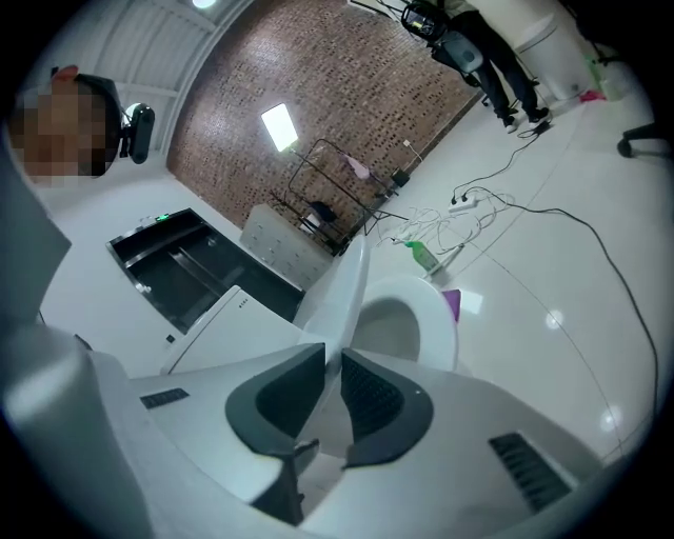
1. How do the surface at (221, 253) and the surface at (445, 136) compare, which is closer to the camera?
surface at (445, 136)
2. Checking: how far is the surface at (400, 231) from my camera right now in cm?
140
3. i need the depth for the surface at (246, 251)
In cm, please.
312
